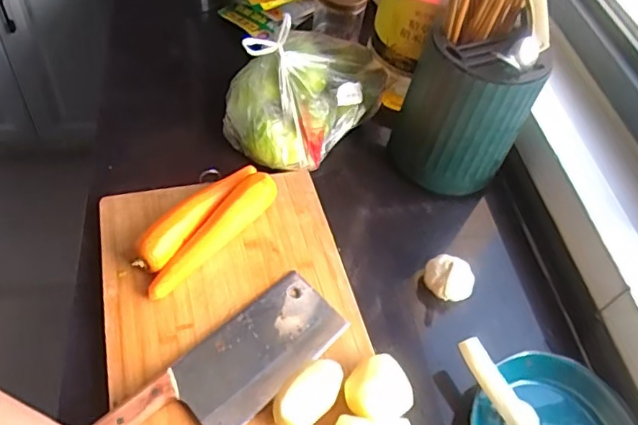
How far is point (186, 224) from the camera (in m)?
0.639
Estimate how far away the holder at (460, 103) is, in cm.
70.7
